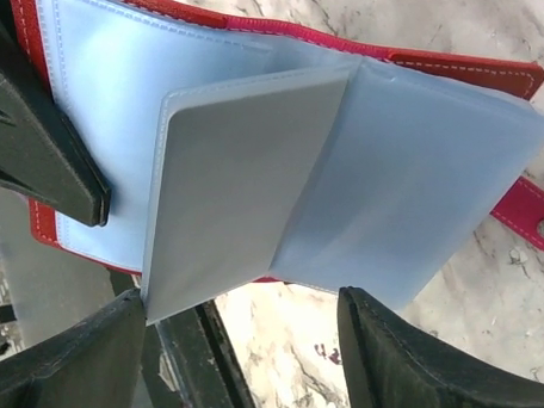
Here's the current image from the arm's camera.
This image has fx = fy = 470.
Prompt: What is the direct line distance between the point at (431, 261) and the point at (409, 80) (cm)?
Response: It comes to 6.2 centimetres.

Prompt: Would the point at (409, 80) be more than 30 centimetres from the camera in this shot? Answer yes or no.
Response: no

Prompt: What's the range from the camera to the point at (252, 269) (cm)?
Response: About 15.6 centimetres from the camera.

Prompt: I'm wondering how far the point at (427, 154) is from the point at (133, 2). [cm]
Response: Estimated: 8.3 centimetres.

